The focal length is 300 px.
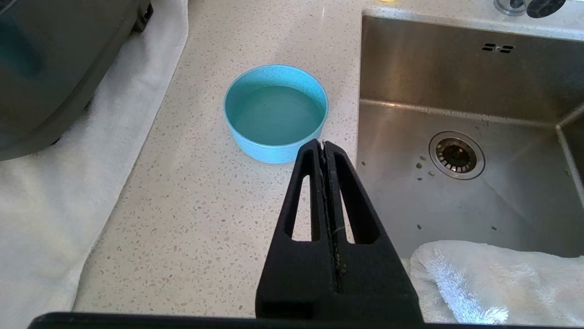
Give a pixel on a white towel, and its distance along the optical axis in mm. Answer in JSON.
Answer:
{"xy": [40, 206], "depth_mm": 314}

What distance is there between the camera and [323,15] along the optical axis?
479 millimetres

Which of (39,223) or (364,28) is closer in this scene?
(39,223)

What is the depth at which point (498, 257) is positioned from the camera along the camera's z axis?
266mm

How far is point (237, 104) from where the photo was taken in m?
0.36

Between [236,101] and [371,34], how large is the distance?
0.27 metres

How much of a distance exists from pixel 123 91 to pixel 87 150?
0.292ft

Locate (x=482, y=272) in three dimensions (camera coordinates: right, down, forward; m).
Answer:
(0.161, 0.091, 0.252)

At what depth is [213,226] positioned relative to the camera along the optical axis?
31.2 cm

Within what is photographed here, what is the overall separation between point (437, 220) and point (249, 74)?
366 mm

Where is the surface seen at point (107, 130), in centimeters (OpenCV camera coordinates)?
(-21.9, -4.1, 36.0)

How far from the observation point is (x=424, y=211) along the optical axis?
0.49 m

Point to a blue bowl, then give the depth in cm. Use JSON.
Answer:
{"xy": [254, 149], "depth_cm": 32.3}

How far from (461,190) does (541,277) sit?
267mm

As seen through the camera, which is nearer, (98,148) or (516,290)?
(516,290)

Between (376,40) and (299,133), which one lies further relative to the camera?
(376,40)

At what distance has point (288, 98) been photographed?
375 millimetres

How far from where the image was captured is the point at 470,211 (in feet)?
1.61

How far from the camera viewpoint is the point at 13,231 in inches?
11.96
